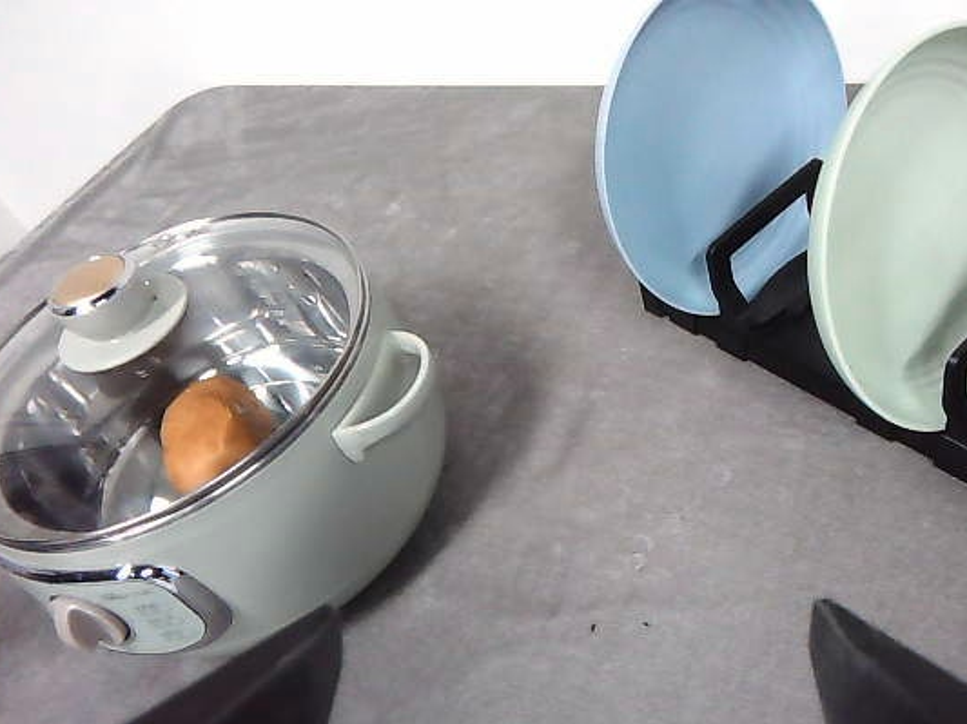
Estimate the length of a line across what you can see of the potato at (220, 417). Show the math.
True size ≈ 6.3 cm
Edges: (160, 461), (253, 393)
Size in pixels = √((253 - 160)² + (461 - 393)²) = 115 px
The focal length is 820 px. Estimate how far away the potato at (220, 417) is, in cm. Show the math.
Depth = focal length · true size / size in pixels = 820 · 6.3 / 115 = 44.9 cm
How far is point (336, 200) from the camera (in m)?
0.779
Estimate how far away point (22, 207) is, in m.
1.471
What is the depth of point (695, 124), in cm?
50.6
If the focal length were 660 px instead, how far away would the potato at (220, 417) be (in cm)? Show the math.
Depth = focal length · true size / size in pixels = 660 · 6.3 / 115 = 36.2 cm
